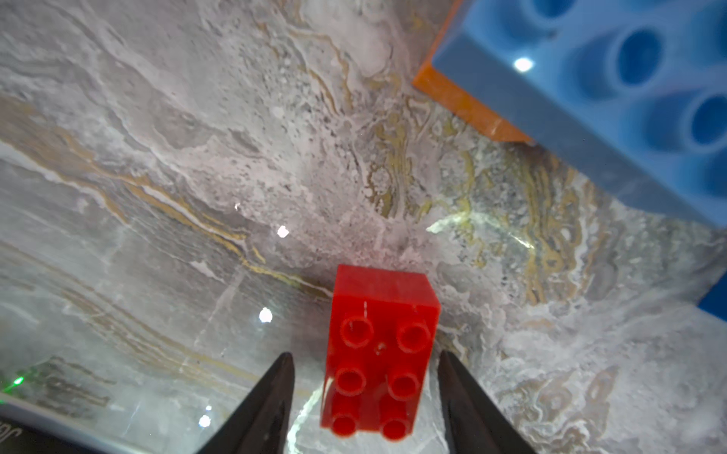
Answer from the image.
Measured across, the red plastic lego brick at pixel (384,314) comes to 3.0 cm.
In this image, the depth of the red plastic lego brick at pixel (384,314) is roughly 7.3 cm.
